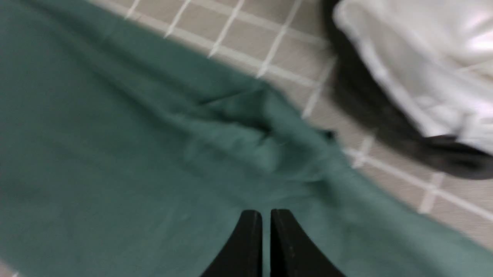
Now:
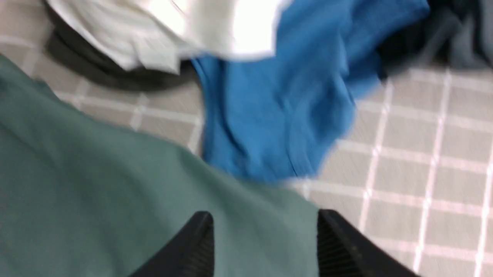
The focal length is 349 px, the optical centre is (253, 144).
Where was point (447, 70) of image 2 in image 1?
out of view
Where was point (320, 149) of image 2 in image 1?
out of view
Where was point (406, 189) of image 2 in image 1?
out of view
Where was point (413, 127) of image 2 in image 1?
out of view
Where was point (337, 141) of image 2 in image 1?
out of view
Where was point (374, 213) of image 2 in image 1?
out of view
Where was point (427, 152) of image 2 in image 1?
out of view
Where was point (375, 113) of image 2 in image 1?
out of view
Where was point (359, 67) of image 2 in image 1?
out of view
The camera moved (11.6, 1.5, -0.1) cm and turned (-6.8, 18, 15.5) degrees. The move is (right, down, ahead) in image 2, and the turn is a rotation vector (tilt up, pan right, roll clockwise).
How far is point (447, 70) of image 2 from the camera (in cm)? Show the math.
Same point in image 1: out of view, so can't triangulate
Depth ≈ 29.8 cm
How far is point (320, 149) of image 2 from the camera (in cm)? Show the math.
Same point in image 1: out of view, so can't triangulate
Depth ≈ 26.7 cm
